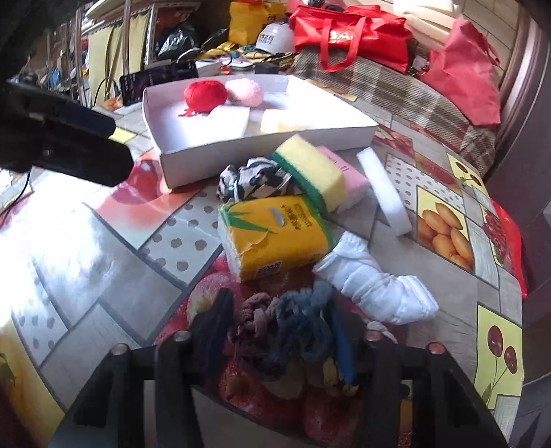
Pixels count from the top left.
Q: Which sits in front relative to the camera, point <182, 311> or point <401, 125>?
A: Point <182, 311>.
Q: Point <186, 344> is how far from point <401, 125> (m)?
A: 0.593 m.
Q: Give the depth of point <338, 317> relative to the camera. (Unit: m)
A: 0.083 m.
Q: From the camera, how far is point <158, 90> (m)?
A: 0.299 m.
